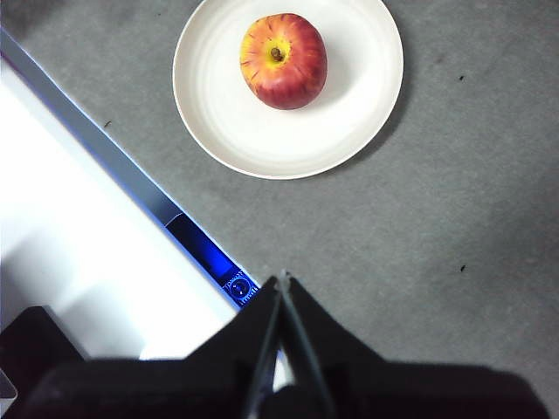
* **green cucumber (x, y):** not in this picture
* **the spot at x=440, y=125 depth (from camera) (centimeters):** 34.4
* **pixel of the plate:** x=349, y=114
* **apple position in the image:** x=284, y=59
